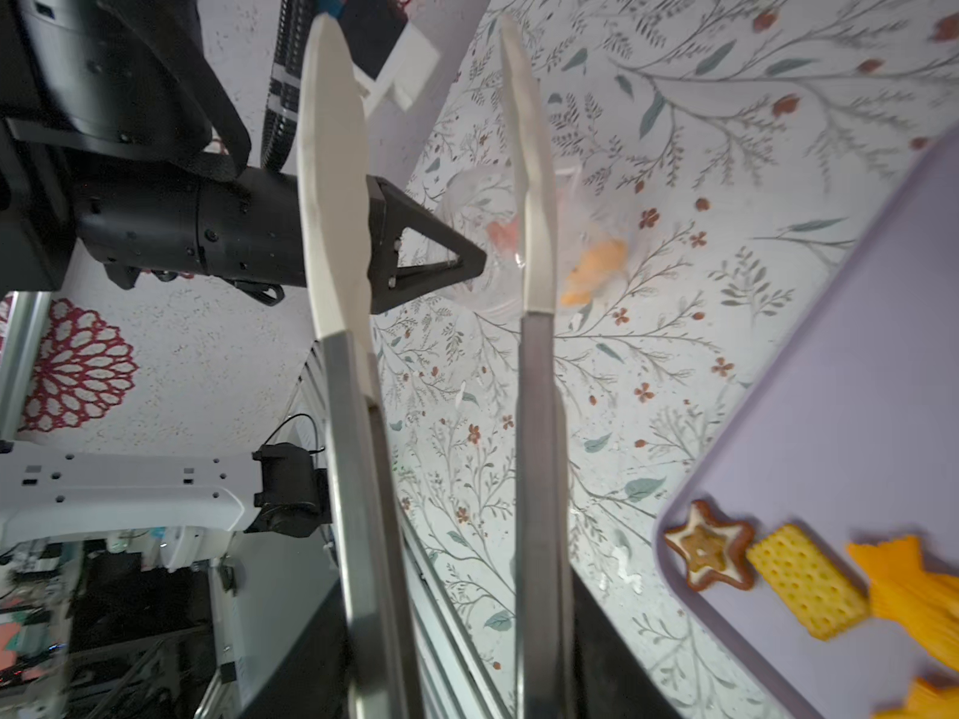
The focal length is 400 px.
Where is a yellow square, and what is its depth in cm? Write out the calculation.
Location: (806, 581)
Endpoints: (785, 604), (832, 562)
Apparent size = sqrt((832 - 785)^2 + (604 - 562)^2) = 63 px
True size: about 3.2 cm
Distance from the camera = focal length * true size / apparent size = 400 * 3.2 / 63 = 20.3 cm
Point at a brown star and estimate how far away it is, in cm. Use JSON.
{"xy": [709, 554], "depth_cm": 24.6}
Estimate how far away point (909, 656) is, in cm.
19.7
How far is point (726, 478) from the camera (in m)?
0.262
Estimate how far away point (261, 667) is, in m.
0.660
